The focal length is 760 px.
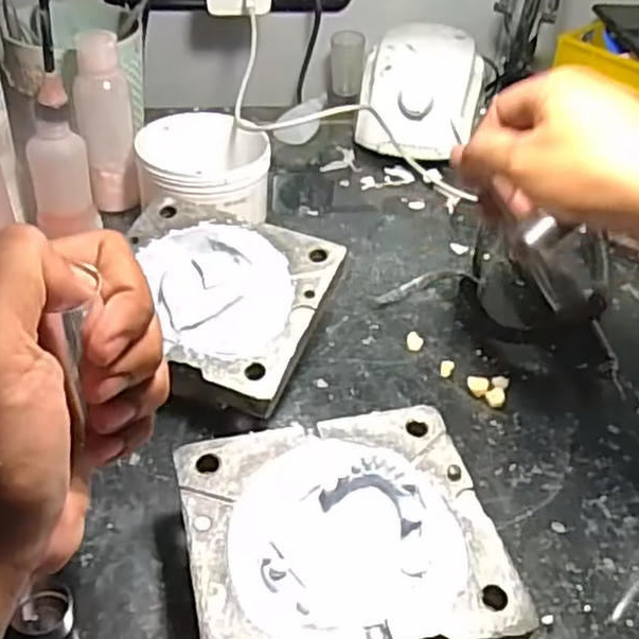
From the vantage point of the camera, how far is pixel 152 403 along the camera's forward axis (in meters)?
0.273

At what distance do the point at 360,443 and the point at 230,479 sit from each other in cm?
6.4

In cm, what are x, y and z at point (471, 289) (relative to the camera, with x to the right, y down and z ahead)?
(10.2, -2.0, 51.1)

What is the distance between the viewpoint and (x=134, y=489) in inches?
14.83

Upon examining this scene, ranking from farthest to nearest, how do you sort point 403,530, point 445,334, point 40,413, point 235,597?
point 445,334 → point 403,530 → point 235,597 → point 40,413

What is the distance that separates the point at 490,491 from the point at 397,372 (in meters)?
0.094

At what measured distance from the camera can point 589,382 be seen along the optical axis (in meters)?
0.461

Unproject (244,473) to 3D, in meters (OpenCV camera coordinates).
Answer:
(-0.033, 0.068, 0.338)

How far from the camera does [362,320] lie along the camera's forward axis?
48.7 centimetres

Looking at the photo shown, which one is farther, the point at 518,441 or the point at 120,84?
the point at 120,84

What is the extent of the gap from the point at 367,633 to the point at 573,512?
0.150 m

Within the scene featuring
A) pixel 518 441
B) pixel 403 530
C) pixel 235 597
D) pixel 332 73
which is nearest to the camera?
pixel 235 597

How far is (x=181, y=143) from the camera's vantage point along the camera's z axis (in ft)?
1.832

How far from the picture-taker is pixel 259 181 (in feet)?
1.721

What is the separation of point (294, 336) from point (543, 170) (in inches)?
6.05

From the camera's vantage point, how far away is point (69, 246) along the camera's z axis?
0.250m

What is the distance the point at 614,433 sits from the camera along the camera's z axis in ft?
1.415

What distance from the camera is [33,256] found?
219 mm

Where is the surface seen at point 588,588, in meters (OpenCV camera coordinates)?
(0.125, 0.125, 0.354)

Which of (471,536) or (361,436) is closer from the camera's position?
(471,536)

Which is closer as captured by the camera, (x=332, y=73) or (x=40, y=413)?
(x=40, y=413)

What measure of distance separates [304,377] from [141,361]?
19.2 centimetres

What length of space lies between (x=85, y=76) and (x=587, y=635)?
0.435 meters
